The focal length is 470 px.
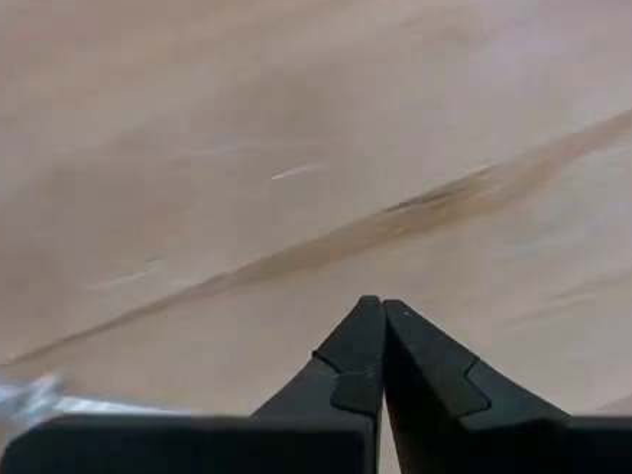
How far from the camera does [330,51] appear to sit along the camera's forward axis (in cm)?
12.1

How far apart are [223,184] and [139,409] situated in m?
0.07

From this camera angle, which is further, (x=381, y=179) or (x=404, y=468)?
(x=381, y=179)

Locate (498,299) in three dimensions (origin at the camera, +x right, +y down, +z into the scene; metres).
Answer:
(0.056, 0.019, 0.141)

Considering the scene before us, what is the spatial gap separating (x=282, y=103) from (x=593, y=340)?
122 millimetres

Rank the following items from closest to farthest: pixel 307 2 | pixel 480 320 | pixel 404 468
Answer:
pixel 404 468 < pixel 307 2 < pixel 480 320

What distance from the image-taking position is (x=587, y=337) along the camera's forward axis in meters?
0.15

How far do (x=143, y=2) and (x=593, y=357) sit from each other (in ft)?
0.55

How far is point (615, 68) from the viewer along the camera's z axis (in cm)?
12.7

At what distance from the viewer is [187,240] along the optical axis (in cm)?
13.1

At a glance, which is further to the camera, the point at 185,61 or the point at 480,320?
the point at 480,320

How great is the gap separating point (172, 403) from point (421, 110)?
11.3cm

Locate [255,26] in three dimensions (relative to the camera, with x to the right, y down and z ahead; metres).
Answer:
(-0.015, -0.053, 0.119)

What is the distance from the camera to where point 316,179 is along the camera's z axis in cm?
12.9

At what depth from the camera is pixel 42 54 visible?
0.386 feet

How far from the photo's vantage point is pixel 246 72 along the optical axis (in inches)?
4.79

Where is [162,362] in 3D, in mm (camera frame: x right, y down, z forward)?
(-45, 37, 139)

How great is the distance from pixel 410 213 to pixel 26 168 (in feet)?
0.34

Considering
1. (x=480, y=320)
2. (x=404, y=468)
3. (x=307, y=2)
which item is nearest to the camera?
(x=404, y=468)

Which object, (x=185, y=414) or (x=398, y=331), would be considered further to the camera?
(x=185, y=414)

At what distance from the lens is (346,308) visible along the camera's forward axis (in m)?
0.14

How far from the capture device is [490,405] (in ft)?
0.19

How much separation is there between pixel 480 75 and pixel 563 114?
2.7 centimetres
